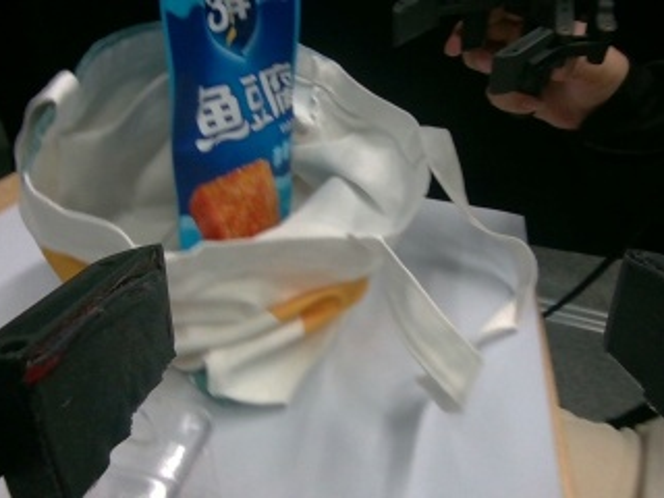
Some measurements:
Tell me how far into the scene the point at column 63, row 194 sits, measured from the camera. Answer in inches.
11.7

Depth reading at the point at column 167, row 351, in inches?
3.4

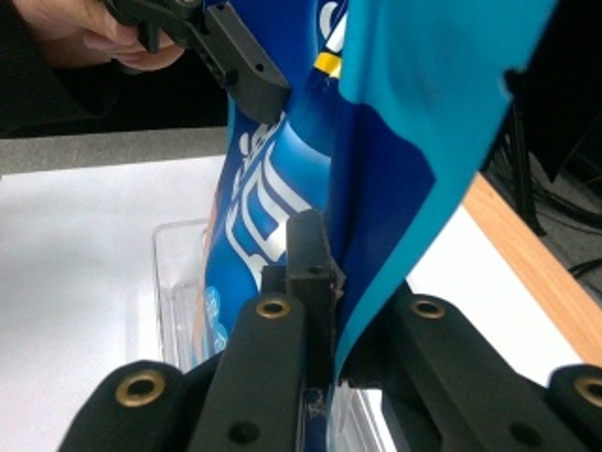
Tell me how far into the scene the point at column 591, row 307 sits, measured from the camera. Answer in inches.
16.3

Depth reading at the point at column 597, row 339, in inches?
15.3

